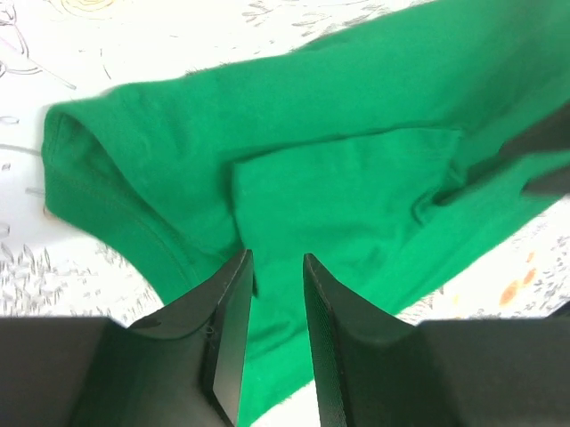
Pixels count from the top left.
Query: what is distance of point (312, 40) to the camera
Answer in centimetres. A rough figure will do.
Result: approximately 19cm
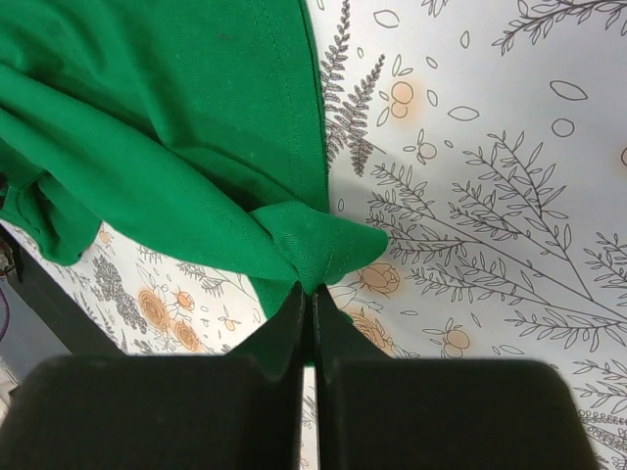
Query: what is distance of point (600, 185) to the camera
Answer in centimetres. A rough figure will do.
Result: approximately 12cm
